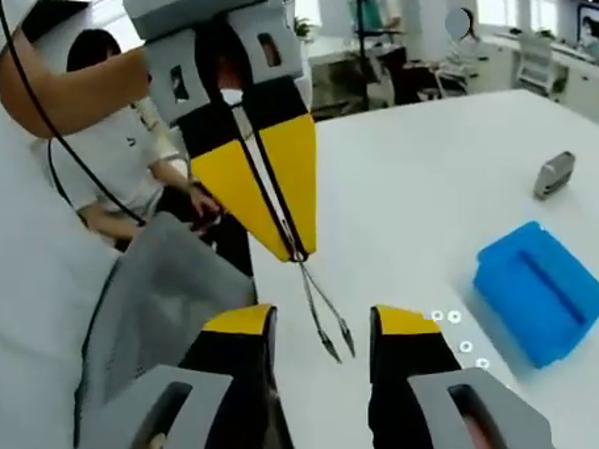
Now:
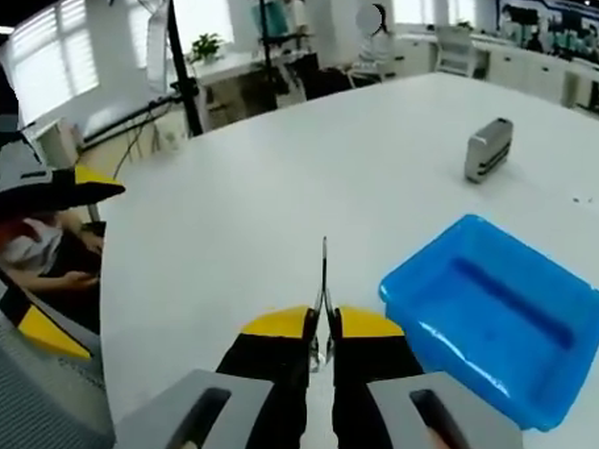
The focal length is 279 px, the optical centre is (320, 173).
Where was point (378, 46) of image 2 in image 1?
[465, 50]
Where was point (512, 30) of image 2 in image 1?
[592, 44]
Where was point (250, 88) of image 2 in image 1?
[340, 73]
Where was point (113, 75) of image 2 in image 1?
hidden
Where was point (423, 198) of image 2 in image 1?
[503, 205]
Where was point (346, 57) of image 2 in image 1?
[434, 55]
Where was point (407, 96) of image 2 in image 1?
[495, 113]
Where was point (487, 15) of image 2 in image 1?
[569, 24]
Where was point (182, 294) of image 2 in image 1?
[331, 253]
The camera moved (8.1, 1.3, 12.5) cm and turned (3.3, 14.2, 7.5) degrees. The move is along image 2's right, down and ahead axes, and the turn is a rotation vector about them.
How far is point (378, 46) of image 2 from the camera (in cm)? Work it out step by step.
Same point in image 1: (465, 50)
Lens distortion: too large to triangulate
Depth by eye ≈ 195.7 cm
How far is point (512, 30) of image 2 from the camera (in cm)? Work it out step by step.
Same point in image 1: (592, 44)
Lens distortion: too large to triangulate
Depth by eye ≈ 382.5 cm
